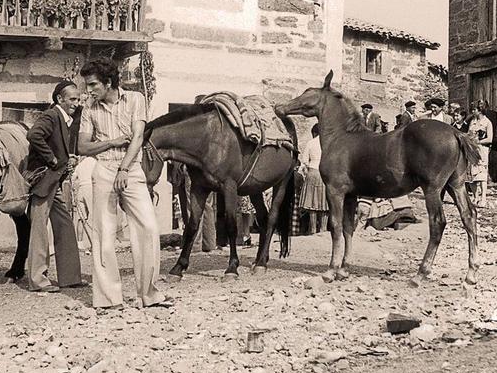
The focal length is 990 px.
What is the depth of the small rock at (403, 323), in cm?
721.1
